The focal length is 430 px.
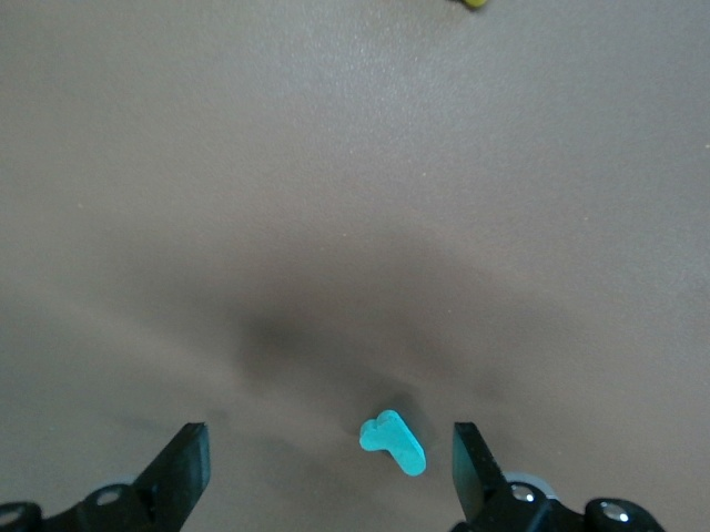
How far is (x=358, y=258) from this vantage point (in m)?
0.147

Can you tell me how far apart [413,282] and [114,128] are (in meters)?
0.112

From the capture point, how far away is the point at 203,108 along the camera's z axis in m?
0.138

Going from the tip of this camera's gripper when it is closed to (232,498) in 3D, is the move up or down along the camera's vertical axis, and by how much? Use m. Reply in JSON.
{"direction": "down", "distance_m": 0.026}

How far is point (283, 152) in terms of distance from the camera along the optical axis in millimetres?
141

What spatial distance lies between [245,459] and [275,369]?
0.128 ft

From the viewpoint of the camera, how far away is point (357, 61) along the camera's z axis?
13.5 centimetres

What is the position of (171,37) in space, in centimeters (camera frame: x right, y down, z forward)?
(-5.9, -7.4, 13.4)

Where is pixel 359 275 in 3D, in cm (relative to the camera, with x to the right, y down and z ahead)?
(0.1, 0.2, 14.8)

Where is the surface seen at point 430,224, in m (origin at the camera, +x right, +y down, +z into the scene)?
(0.024, -0.016, 0.145)

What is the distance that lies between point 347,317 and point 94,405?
0.332 feet

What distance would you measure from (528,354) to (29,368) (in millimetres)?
182

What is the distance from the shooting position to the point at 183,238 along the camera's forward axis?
14.7cm

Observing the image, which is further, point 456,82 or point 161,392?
point 161,392

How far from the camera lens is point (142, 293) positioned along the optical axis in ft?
0.494

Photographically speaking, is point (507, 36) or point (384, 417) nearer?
point (507, 36)

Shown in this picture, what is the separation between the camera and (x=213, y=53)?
135 mm

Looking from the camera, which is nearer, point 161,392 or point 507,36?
point 507,36

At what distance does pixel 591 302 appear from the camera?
149 millimetres

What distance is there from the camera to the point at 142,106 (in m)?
0.139

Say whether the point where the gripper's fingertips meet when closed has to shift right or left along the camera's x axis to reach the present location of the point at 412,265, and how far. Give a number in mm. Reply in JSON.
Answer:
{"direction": "right", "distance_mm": 29}

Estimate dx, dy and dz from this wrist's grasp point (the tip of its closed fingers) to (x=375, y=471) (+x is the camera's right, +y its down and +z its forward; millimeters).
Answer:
(17, 14, -2)

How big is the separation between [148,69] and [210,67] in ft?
0.066

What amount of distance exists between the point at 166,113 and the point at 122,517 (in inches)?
4.55

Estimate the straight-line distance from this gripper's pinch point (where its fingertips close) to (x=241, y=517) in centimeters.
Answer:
5.0
